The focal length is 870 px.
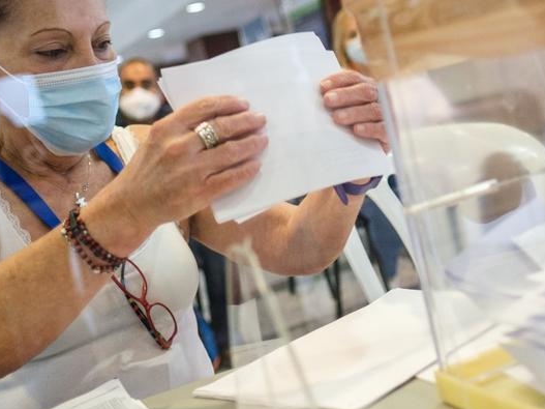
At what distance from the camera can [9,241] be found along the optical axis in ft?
4.02

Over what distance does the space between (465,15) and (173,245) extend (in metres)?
0.78

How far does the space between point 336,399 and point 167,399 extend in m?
0.26

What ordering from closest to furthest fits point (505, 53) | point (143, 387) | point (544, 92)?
point (505, 53) → point (544, 92) → point (143, 387)

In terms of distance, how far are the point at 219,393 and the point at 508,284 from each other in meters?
0.41

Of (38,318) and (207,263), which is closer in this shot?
(38,318)

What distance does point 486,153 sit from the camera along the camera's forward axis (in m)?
0.73

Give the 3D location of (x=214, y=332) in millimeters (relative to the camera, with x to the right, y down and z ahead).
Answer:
(-81, 186, 1307)

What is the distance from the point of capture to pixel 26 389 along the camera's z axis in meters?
1.17

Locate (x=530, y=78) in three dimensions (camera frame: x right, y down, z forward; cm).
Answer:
(21, -10, 68)

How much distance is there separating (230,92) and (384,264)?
0.48 meters

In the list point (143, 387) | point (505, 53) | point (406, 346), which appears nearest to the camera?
point (505, 53)

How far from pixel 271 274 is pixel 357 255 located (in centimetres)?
21

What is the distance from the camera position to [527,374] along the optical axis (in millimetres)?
636

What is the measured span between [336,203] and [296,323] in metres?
0.28

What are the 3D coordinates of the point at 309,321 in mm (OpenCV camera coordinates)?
(44, 134, 1013)

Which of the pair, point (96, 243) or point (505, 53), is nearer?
point (505, 53)

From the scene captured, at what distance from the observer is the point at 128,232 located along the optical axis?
0.99m

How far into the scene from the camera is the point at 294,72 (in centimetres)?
85

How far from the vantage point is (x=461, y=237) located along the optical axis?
0.73 meters

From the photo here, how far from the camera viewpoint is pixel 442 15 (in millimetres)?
557

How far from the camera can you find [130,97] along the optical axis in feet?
3.59

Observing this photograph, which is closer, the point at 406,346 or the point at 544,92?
the point at 544,92
